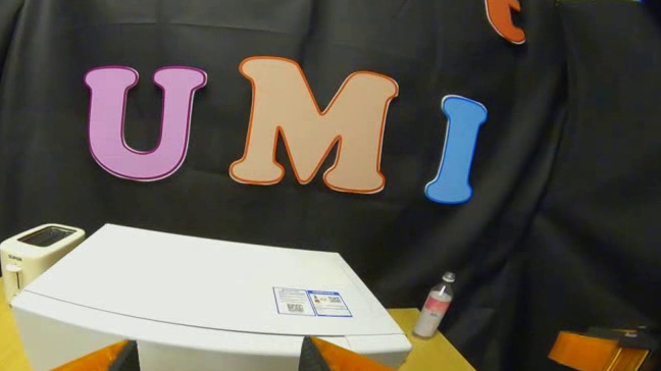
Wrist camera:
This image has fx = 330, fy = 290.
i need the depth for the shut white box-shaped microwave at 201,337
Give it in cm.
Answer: Estimated at 21.6 cm.
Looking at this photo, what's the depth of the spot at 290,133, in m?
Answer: Looks like 0.657 m.
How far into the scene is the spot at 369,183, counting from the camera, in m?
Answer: It's 0.711 m away.
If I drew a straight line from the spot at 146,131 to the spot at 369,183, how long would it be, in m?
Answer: roughly 0.513 m
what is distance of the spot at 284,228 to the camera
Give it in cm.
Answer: I'd say 69.5 cm.
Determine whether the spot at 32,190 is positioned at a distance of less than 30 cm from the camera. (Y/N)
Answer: N.
